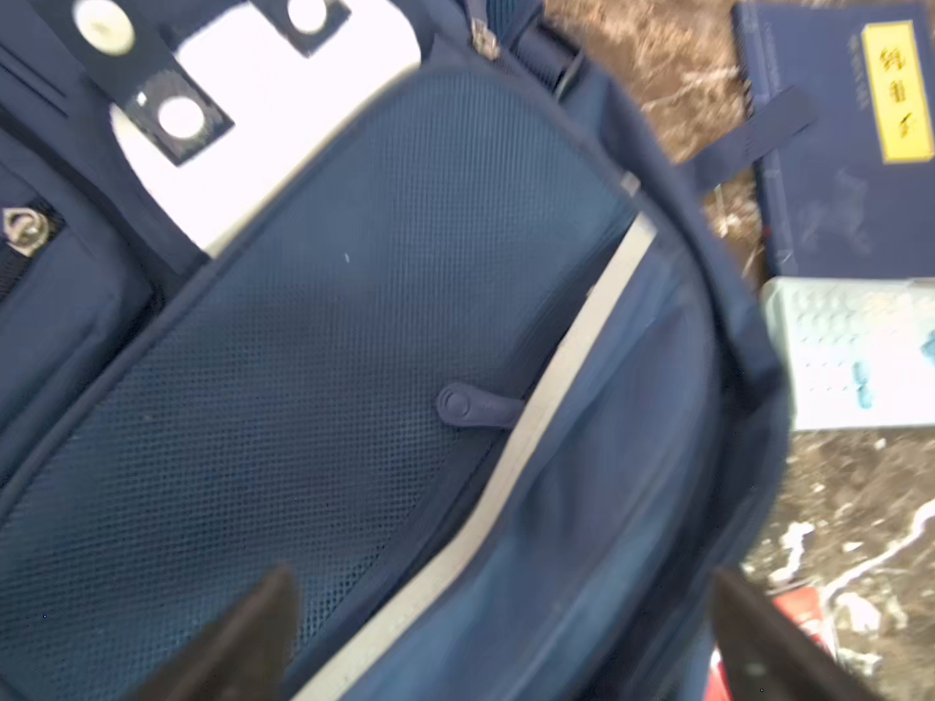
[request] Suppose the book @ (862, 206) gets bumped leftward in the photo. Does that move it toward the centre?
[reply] yes
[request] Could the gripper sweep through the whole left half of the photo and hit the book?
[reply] no
